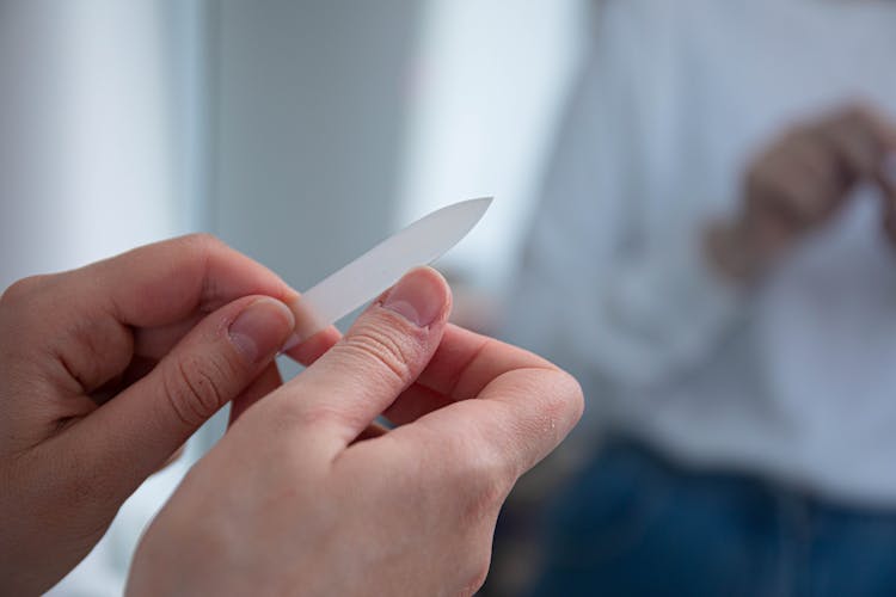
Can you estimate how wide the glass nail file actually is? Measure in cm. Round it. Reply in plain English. I'd put it at 1 cm.
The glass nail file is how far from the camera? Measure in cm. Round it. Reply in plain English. Approximately 30 cm.
